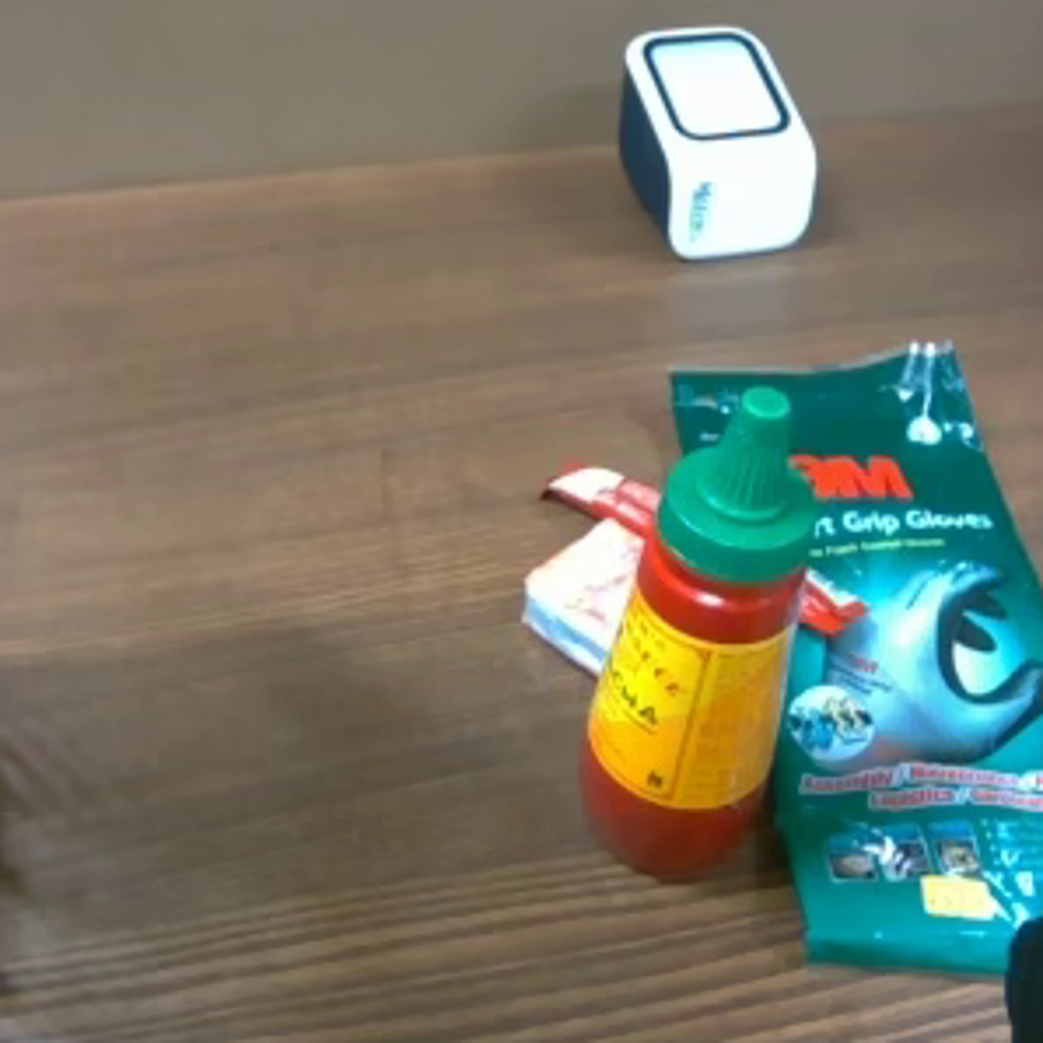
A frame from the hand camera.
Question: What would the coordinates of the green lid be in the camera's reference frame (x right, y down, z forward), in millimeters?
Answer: [61, -14, 286]

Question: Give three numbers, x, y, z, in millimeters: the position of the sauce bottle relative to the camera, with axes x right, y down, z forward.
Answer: [53, 48, 326]

